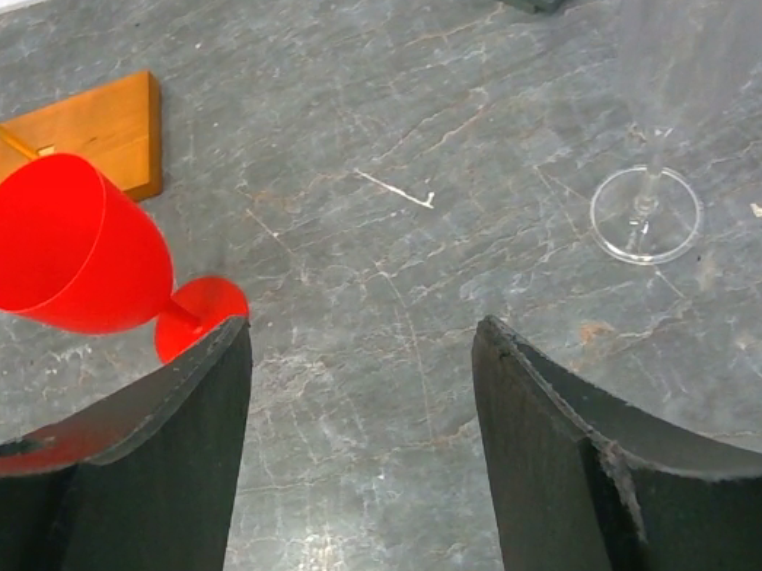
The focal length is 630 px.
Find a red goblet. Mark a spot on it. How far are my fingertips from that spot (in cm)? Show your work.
Where the fingertips would meet: at (361, 328), depth ~ 15.0 cm
Red goblet: at (69, 251), depth ~ 35.7 cm
Forward = object depth - fingertip depth = 35.7 - 15.0 = 20.7 cm
Right of the fingertips ~ -16.9 cm
Down from the fingertips ~ -2.0 cm
Distance = sqrt(forward**2 + right**2 + down**2) = sqrt(20.7**2 + (-16.9)**2 + (-2.0)**2) = 26.8 cm
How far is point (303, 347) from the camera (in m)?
0.423
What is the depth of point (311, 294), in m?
0.437
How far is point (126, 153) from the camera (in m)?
0.512
